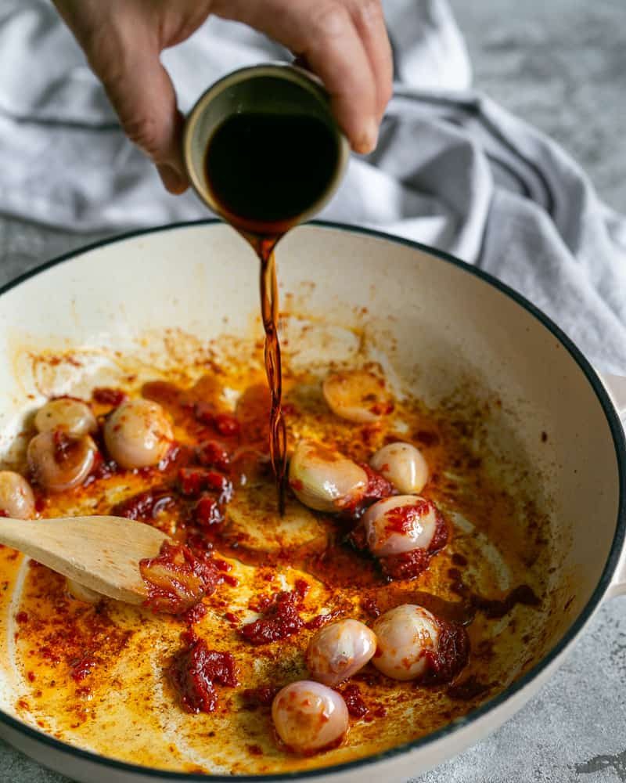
The estimated width of the small ceramic cup is 5.5cm.
The width across the pearl onion at pixel (325,478) works out to 2.4cm.
The pearl onion at pixel (325,478) lies at roughly 52.9cm from the camera.
